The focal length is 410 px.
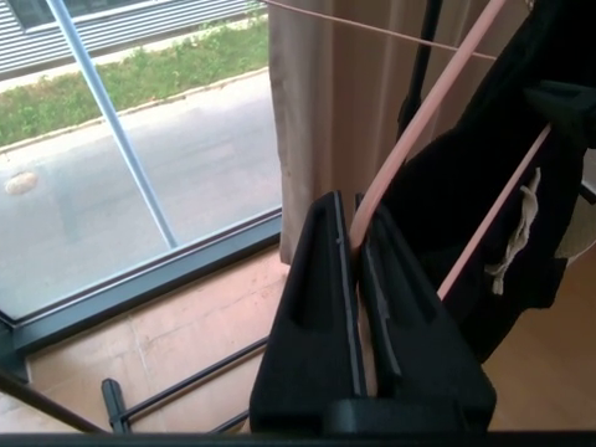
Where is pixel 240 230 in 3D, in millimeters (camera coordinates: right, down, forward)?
(-209, 24, 1487)

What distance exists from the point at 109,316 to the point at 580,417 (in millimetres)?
1436

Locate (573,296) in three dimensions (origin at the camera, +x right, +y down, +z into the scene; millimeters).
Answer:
(938, 248, 1334)

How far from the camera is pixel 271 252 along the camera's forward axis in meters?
1.472

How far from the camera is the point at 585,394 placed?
3.693 feet

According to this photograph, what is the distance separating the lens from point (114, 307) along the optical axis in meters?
1.314

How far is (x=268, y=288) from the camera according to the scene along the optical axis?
138.0 centimetres

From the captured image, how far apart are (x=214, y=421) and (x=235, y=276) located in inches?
18.39

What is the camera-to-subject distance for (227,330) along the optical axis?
128.5 centimetres

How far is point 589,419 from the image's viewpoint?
1084 millimetres

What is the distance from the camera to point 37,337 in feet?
4.106

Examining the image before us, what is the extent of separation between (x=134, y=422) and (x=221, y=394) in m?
0.240

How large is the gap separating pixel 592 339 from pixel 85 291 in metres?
1.636

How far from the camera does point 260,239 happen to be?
1.444 metres

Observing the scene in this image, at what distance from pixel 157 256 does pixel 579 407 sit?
1383 millimetres

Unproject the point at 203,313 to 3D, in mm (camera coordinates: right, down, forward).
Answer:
(-307, 291, 1327)

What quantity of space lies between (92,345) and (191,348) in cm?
31.0

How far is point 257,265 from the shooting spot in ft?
4.732
